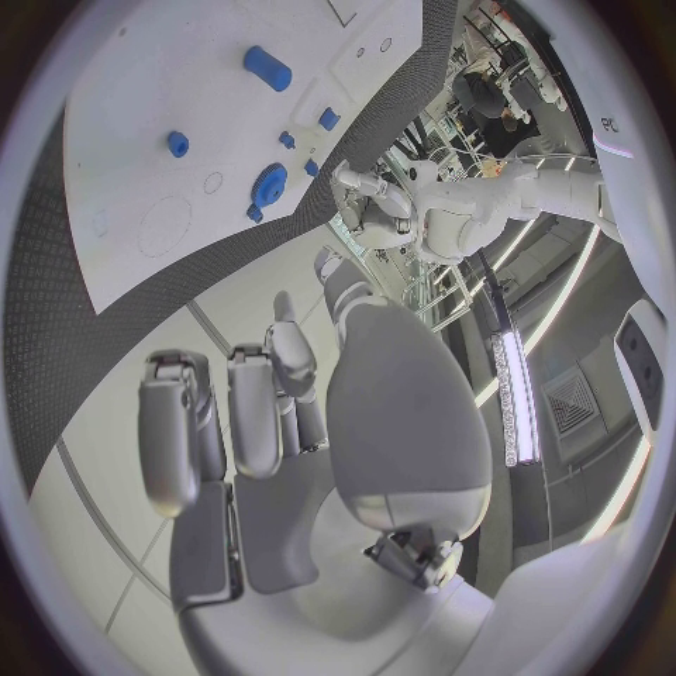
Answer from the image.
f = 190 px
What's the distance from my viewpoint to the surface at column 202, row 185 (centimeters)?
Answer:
I'd estimate 14.6 centimeters.
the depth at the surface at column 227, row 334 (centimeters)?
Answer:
About 94.6 centimeters from the camera.
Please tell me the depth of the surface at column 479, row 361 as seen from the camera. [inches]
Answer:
Estimated at 80.3 inches.
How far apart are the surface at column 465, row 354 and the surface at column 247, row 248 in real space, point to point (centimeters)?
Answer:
Looks like 289.7 centimeters.
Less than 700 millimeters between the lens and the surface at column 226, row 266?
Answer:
yes
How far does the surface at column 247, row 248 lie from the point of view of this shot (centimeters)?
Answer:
Its depth is about 36.1 centimeters.
